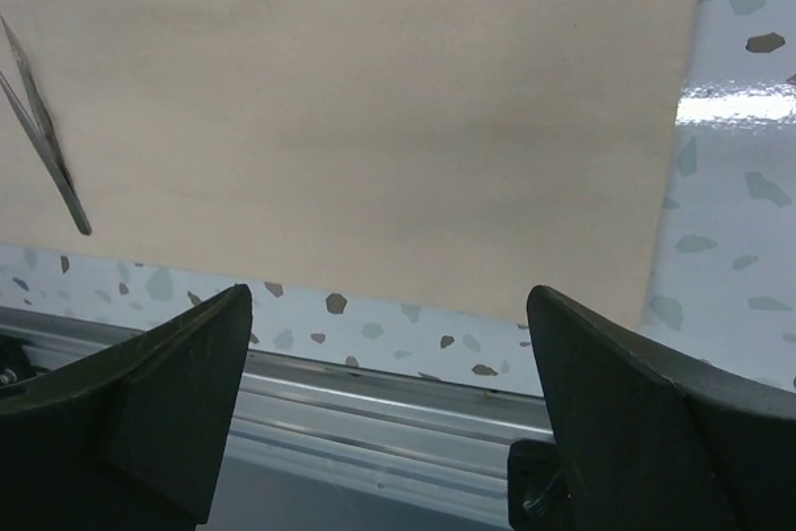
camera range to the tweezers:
29.8cm
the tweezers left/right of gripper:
left
